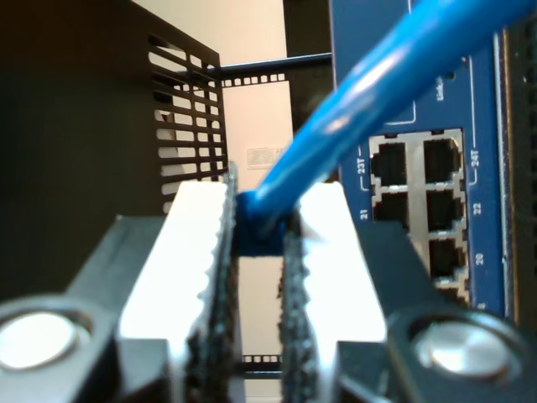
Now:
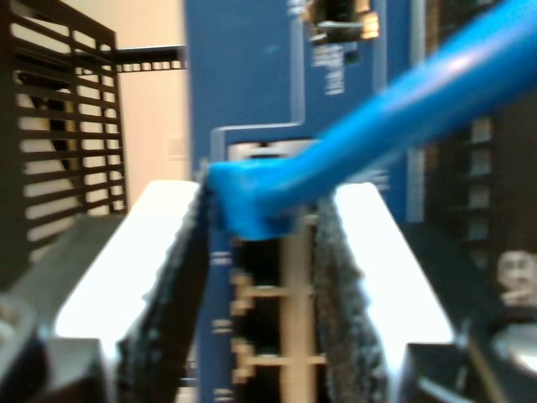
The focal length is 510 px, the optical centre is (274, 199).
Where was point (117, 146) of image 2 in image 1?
[221, 153]
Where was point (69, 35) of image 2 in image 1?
[186, 59]
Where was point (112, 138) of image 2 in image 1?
[218, 147]
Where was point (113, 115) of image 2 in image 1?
[218, 126]
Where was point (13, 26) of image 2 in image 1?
[150, 54]
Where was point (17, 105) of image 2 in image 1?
[154, 119]
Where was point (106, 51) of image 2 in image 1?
[210, 70]
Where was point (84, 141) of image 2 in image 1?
[199, 148]
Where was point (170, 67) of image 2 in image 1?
[258, 81]
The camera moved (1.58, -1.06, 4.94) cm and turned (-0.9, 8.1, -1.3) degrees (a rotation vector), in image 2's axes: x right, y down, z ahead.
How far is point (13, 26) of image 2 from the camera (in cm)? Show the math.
Match in image 1: (150, 54)
Lens distortion: small
With the camera's turn undone = (150, 54) rotated by (0.9, -8.1, 1.3) degrees = (73, 35)
Disparity in x = 73 - 13 = 60 px
Pixels from centre = 73 - 274 = -201 px
Depth = (focal length * move right - pixels from centre * move ahead) / disparity = (510 * 1.58 - (-201) * 4.94) / 60 = (805.8 - (-992.94)) / 60 = 1798.74 / 60 = 30.0 cm
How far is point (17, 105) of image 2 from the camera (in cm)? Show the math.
Match in image 1: (154, 119)
Lens distortion: small
With the camera's turn undone = (154, 119) rotated by (0.9, -8.1, 1.3) degrees = (76, 103)
Disparity in x = 76 - 17 = 59 px
Pixels from centre = 76 - 274 = -198 px
Depth = (focal length * move right - pixels from centre * move ahead) / disparity = (510 * 1.58 - (-198) * 4.94) / 59 = (805.8 - (-978.12)) / 59 = 1783.92 / 59 = 30.2 cm
